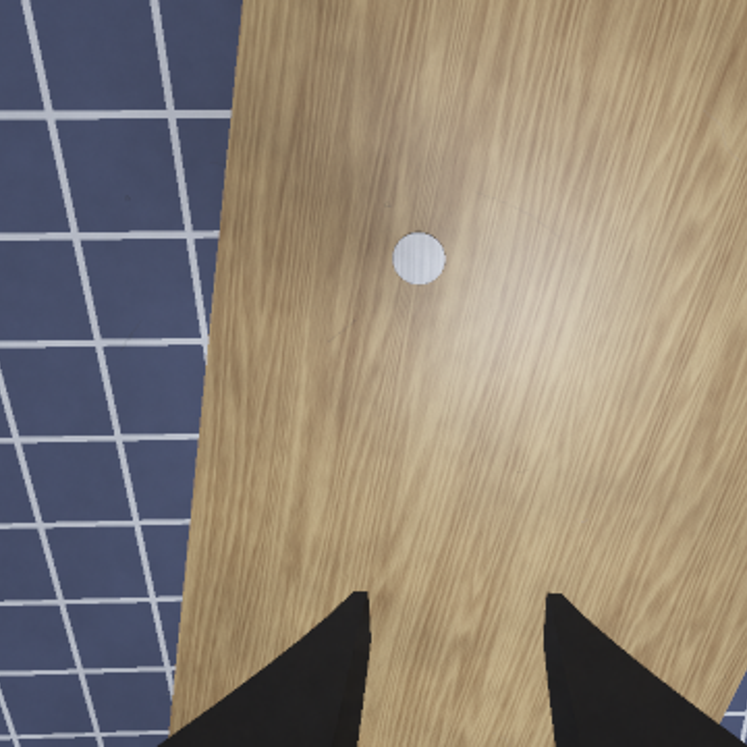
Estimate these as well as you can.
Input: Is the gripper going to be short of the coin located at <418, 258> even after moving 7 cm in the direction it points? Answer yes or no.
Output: Yes
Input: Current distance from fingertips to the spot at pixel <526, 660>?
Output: Approximately 21.6 cm
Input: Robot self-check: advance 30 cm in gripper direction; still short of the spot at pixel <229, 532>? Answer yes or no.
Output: No
